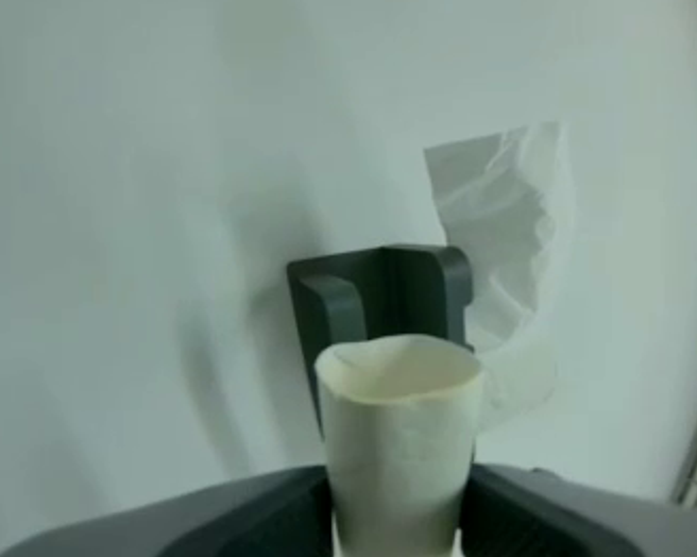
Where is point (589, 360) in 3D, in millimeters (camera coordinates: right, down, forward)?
(329, 109, 357)

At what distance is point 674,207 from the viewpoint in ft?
1.325

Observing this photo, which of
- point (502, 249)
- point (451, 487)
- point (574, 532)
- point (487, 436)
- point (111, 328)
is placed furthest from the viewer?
point (487, 436)

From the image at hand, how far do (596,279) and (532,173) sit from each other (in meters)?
0.293

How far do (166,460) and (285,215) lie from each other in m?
0.219

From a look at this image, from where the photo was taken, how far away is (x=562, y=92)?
0.966 ft

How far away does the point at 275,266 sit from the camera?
0.237 metres

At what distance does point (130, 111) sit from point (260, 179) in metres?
0.108

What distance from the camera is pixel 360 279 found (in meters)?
0.252

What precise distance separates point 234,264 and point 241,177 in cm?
6.2

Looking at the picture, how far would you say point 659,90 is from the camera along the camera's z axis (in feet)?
1.193

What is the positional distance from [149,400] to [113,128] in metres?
0.200

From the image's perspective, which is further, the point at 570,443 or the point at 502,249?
the point at 570,443

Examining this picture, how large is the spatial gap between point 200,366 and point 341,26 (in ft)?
0.941

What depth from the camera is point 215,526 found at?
0.049m

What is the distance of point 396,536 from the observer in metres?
0.068

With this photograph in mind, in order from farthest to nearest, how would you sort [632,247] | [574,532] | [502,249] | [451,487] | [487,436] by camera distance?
[632,247], [487,436], [502,249], [451,487], [574,532]

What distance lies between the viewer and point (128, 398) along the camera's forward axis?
0.708 feet

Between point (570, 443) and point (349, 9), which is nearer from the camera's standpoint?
point (349, 9)

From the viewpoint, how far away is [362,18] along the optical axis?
23.0cm

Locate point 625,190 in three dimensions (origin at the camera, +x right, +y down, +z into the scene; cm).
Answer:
(38.0, -13.3, 34.6)

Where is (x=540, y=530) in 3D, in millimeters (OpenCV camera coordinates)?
(38, 51, 46)

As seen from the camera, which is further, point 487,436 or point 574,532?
point 487,436
